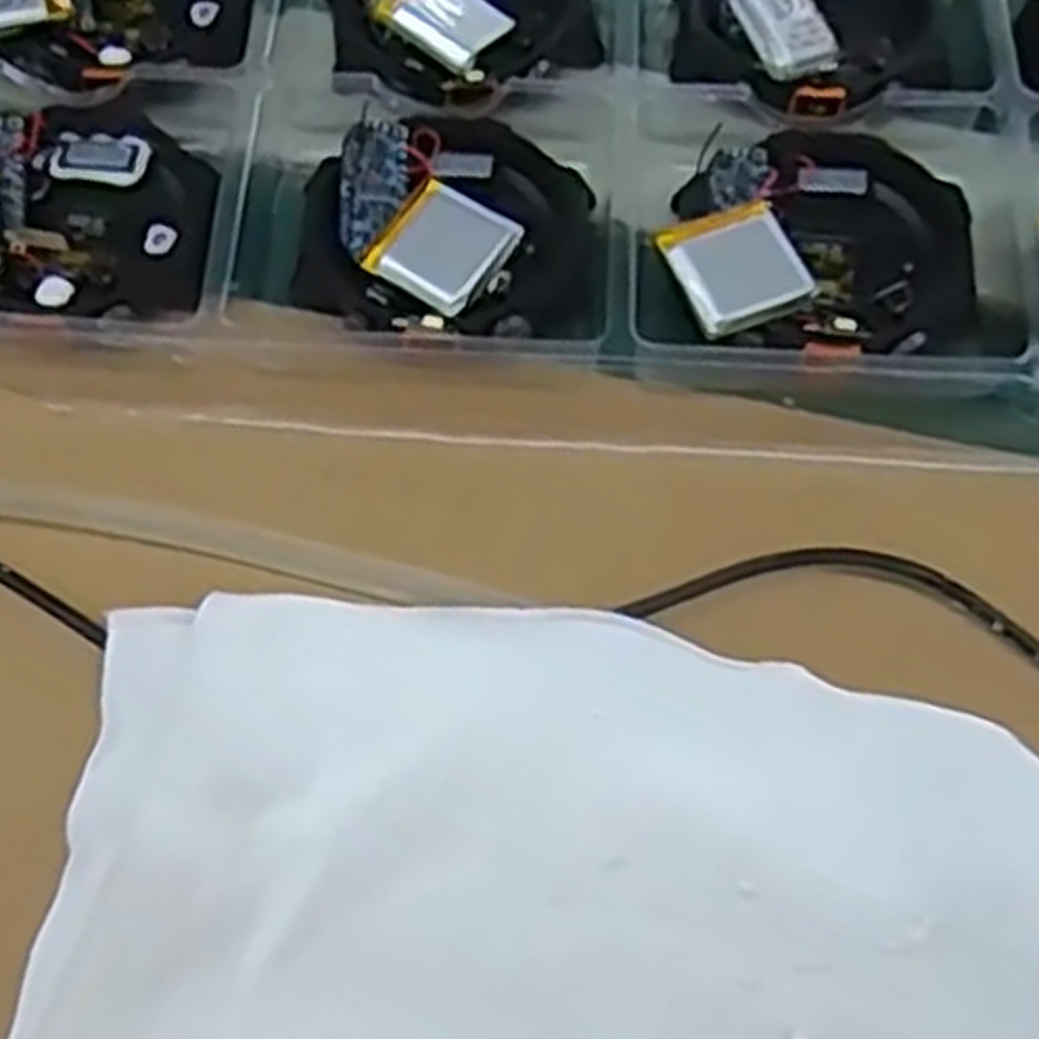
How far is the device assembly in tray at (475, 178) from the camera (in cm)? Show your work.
Edge pixels: (299, 234), (597, 234)
Real size ≈ 5.5 cm
Size in the image = 597 - 299 = 298 px
Focal length ≈ 1350 px
Depth = focal length × real size / size in the image = 1350 × 5.5 / 298 = 24.9 cm
